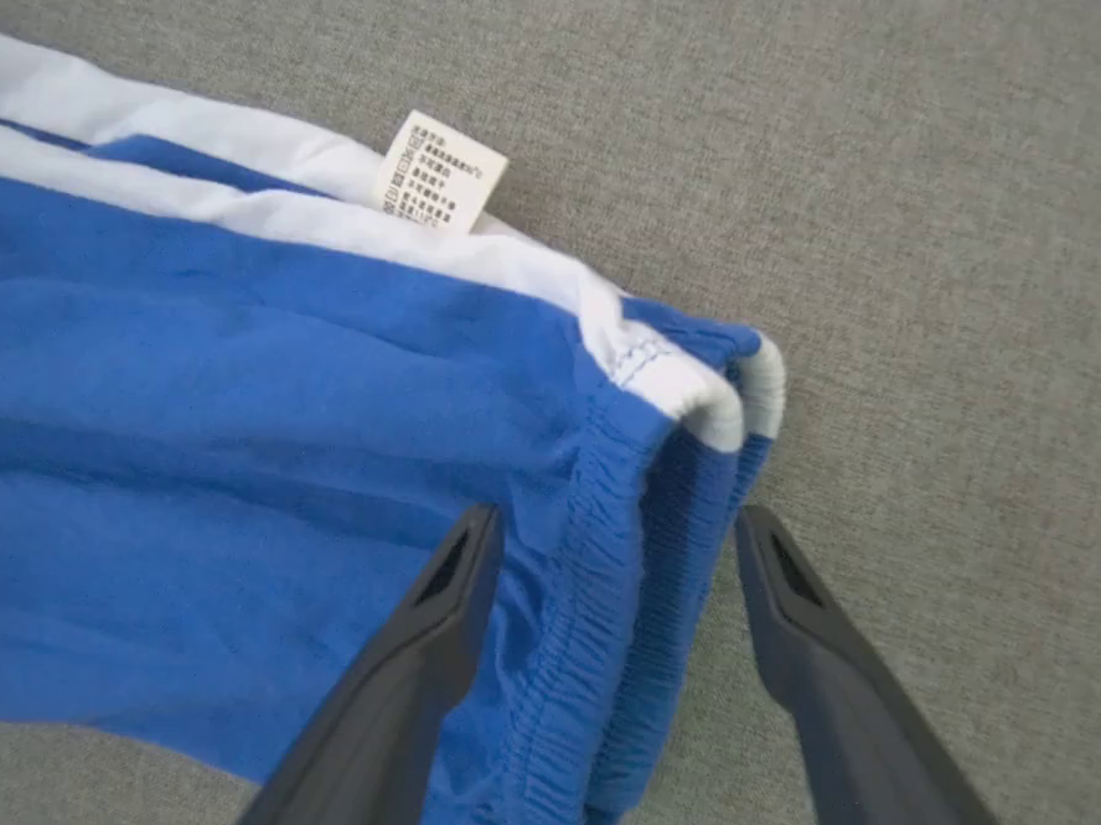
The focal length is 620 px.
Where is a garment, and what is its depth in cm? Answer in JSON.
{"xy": [196, 379], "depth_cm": 12.7}
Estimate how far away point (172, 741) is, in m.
0.14
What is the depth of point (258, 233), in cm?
13.9
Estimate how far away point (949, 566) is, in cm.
14.7
